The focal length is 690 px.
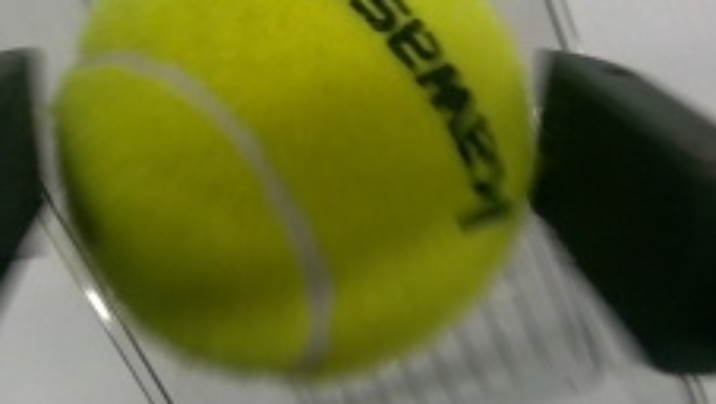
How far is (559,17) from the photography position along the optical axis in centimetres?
18.8

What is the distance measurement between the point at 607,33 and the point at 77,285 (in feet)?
0.558

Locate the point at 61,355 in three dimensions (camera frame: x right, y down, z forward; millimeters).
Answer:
(-96, 50, 214)

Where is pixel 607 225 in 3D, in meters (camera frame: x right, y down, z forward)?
(0.031, 0.003, 0.094)

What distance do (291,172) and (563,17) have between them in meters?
0.135

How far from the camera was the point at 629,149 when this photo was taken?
88 millimetres

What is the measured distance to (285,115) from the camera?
0.249 ft

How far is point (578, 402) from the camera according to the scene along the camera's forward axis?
236mm

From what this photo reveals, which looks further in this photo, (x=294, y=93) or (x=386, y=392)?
(x=386, y=392)

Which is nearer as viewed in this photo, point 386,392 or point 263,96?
point 263,96

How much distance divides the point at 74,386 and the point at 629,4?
0.202 m

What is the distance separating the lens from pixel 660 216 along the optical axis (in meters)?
0.084

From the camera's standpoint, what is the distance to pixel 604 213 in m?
0.094

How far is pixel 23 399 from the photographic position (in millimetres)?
219

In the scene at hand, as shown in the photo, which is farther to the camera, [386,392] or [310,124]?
[386,392]

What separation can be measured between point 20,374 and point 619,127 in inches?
7.90

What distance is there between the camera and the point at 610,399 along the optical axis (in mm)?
237
